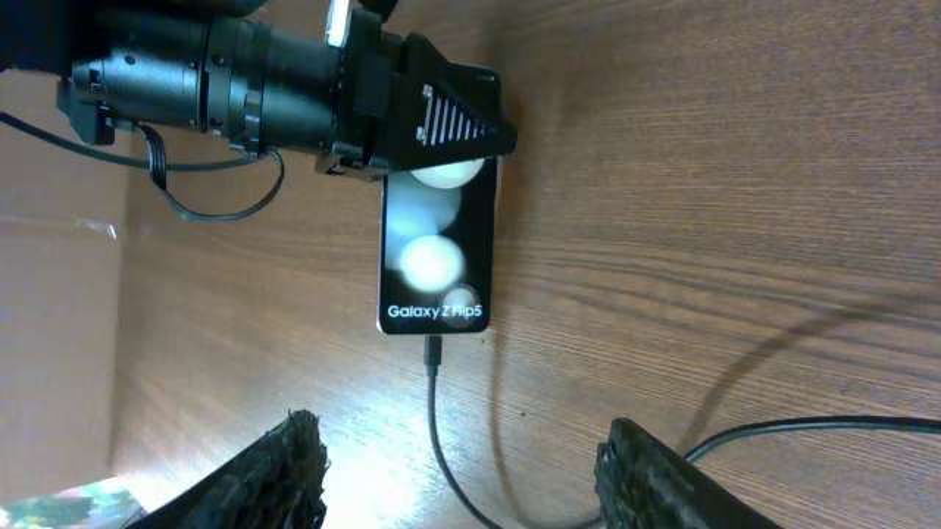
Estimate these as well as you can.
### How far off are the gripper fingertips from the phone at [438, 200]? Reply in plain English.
Distance from the fingertips to the phone: 0.191 m.

